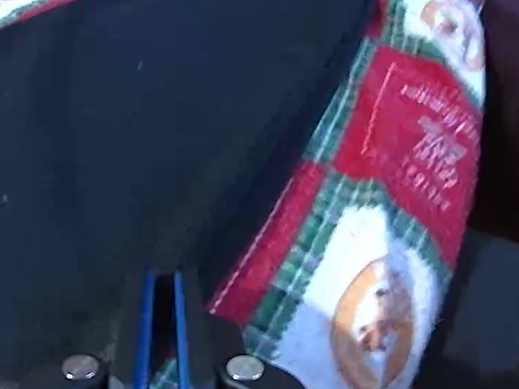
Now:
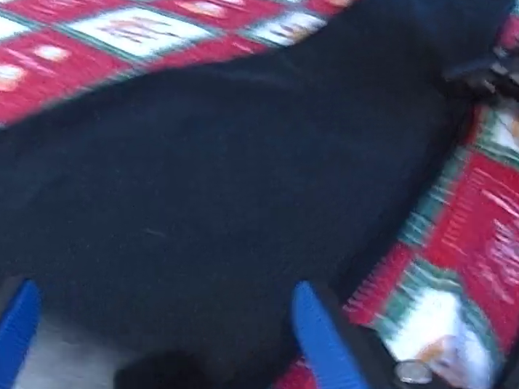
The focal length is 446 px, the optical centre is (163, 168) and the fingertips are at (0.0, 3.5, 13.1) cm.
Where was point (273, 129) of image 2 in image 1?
[133, 61]
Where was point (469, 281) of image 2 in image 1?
[397, 190]
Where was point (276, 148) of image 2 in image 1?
[136, 81]
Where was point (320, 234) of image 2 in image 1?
[197, 164]
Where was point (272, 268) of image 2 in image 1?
[142, 214]
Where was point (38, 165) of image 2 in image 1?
out of view
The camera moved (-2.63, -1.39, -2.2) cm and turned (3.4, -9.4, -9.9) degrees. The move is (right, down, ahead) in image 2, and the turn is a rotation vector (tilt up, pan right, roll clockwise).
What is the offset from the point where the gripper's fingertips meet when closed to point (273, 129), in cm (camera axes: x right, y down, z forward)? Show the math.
Same point in image 1: (133, 61)
Lens distortion: small
Corrected for the turn = (133, 61) rotated by (-3.4, 9.4, 9.9) degrees = (222, 91)
Shift in x = 222 − 273 = -51 px
Pixels from centre = 222 − 163 = 59 px
Depth = (focal length × move right − pixels from centre × move ahead) ÷ shift = (446 × (-2.63) − 59 × (-2.2)) ÷ (-51) = (-1172.98 − (-129.8)) ÷ (-51) = -1043.18 ÷ (-51) = 20.5 cm
Right of the camera ≈ 5.2 cm
Down from the camera ≈ -1.8 cm
From the fingertips = (right, down, depth) − fingertips = (5.2, -1.8, 20.5) − (0.0, 3.5, 13.1) = (5.2, -5.3, 7.4) cm
Between the fingers? no
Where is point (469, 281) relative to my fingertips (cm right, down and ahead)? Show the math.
Same point in image 1: (397, 190)
Lens distortion: too large to triangulate
Estimated depth ≈ 16.3 cm
Right of the camera ≈ 13.9 cm
Down from the camera ≈ 5.1 cm
From the fingertips = (right, down, depth) − fingertips = (13.9, 5.1, 16.3) − (0.0, 3.5, 13.1) = (13.9, 1.6, 3.2) cm
Between the fingers? no
